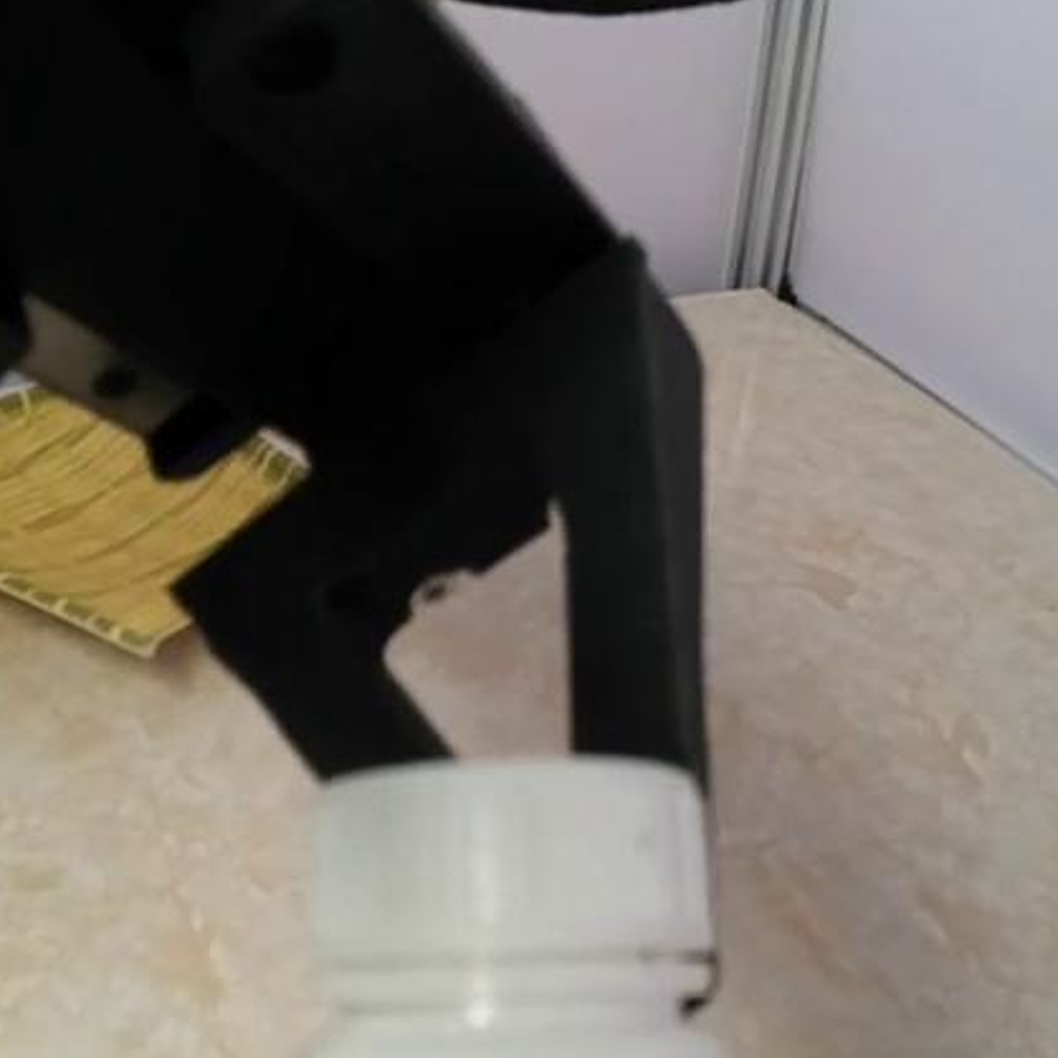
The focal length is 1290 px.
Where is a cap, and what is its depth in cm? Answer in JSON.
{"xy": [525, 856], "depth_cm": 7.9}
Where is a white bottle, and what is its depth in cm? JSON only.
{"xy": [512, 912], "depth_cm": 7.7}
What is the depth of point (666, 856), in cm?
8.5
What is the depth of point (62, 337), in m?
0.139
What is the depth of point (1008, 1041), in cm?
38.0
